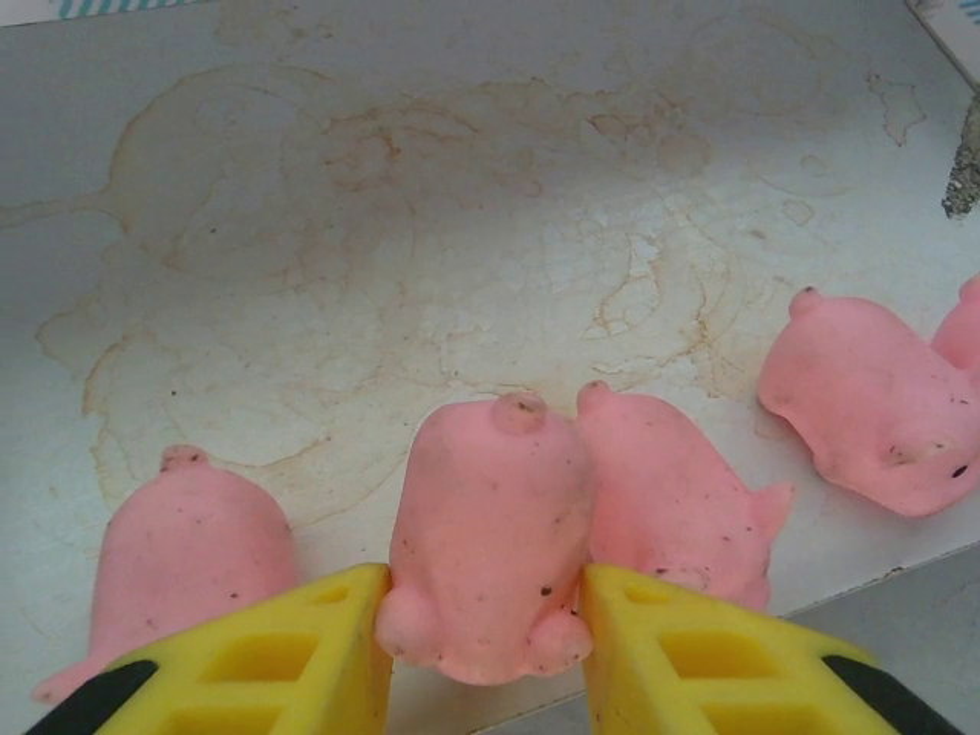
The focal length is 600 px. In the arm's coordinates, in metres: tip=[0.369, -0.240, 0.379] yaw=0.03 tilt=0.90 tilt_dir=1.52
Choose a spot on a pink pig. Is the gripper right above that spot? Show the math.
Pink pig: pixel (490, 506)
Going straight down, the gripper lands at: (486, 597)
Gap right in the image ≈ -0.002 m
Gap up in the image ≈ 0.010 m
Image right, in the arm's axes = (cos(yaw), sin(yaw)) = (cos(0.03), sin(0.03)) = (1.000, 0.030)
Image up, in the arm's axes = (-sin(yaw), cos(yaw)) = (-0.030, 1.000)
Move = gap right × image right + gap up × image up = -0.002 × (1.000, 0.030) + 0.010 × (-0.030, 1.000) = (-0.002, 0.010) m
Target = tip + move = (0.369, -0.240) + (-0.002, 0.010) = (0.367, -0.230) m
Distance to move = √((-0.002)² + 0.010²) = 0.010 m
Lined up (within 0.02 m)? 0.010 < 0.02, so yes
